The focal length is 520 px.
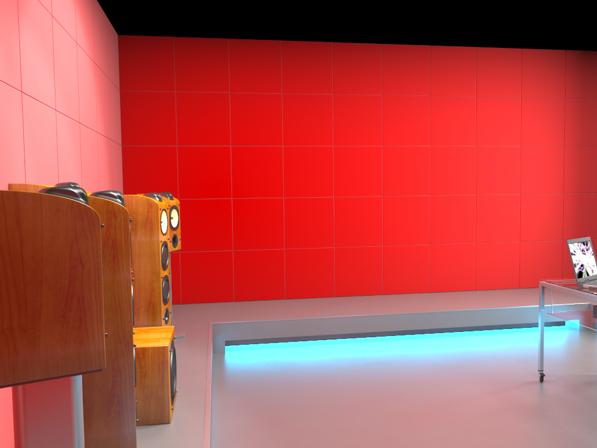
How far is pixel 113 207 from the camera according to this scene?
5.30 feet

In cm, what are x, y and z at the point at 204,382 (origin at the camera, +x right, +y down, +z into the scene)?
(-52, 88, 285)

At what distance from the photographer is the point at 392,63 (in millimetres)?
5123

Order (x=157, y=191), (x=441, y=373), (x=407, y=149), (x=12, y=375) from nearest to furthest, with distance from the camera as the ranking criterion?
(x=12, y=375) < (x=441, y=373) < (x=157, y=191) < (x=407, y=149)

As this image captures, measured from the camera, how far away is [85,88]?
3.45m

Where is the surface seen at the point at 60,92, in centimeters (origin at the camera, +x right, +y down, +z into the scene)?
(-133, -73, 289)

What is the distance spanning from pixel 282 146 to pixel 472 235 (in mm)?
2172

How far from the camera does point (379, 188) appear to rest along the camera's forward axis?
517cm

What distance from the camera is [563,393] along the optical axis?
327 centimetres

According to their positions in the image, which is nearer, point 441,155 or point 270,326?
point 270,326

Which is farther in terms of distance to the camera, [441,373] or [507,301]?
[507,301]

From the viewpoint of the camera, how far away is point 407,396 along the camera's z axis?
3248mm

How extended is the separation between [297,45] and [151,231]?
275cm

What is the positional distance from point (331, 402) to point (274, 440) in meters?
0.58

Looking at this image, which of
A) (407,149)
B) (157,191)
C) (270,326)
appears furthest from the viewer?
(407,149)

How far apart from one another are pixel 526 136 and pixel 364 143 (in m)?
1.76

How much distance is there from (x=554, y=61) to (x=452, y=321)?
3.00 metres

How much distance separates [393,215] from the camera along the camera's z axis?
5210 mm

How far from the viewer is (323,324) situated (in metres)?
4.33

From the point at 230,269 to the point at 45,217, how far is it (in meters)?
3.91

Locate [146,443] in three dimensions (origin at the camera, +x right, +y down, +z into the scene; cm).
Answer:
(-64, 92, 216)

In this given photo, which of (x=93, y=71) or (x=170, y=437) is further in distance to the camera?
(x=93, y=71)

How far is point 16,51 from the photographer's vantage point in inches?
88.4
